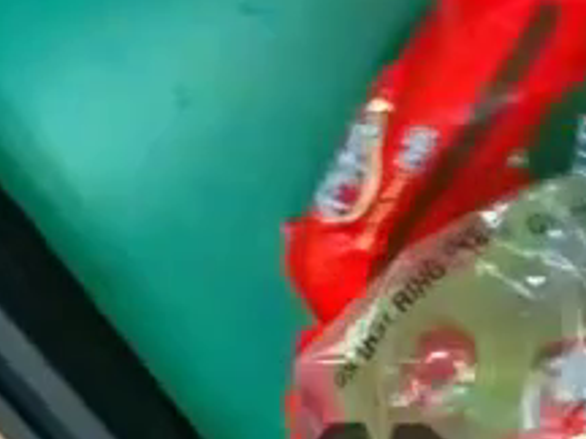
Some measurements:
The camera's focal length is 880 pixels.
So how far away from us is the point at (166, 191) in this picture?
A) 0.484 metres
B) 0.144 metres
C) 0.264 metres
B)
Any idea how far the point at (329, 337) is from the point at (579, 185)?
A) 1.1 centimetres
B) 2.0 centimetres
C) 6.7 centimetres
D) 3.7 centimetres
D)
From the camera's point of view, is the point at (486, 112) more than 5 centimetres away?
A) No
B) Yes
B)
